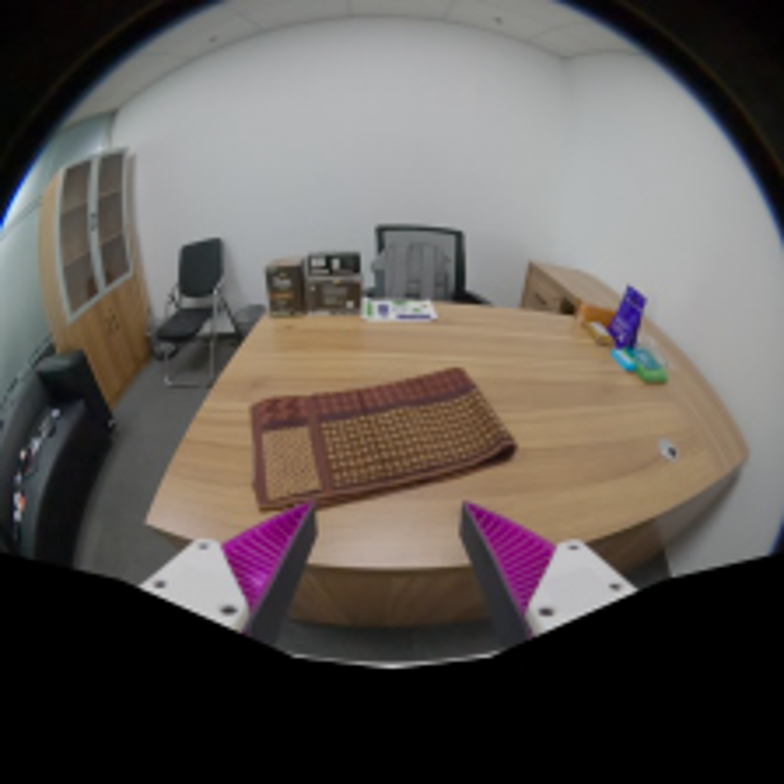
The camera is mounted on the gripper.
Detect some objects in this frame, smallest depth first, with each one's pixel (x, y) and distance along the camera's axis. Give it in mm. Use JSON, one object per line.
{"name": "brown checkered cloth", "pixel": [358, 442], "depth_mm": 423}
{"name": "green package", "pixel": [649, 369], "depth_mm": 624}
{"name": "blue package", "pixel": [621, 358], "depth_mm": 669}
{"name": "black box", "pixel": [320, 264], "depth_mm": 693}
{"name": "brown cardboard box", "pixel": [285, 281], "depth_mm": 706}
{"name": "purple package", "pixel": [624, 323], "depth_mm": 717}
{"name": "brown cardboard box", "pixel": [330, 295], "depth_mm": 743}
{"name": "orange box", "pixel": [589, 313], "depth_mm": 813}
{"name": "gray mesh office chair", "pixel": [414, 260], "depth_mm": 1194}
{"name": "wooden cabinet", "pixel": [544, 292], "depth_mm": 1358}
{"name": "gray mesh office chair", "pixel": [201, 271], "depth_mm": 1618}

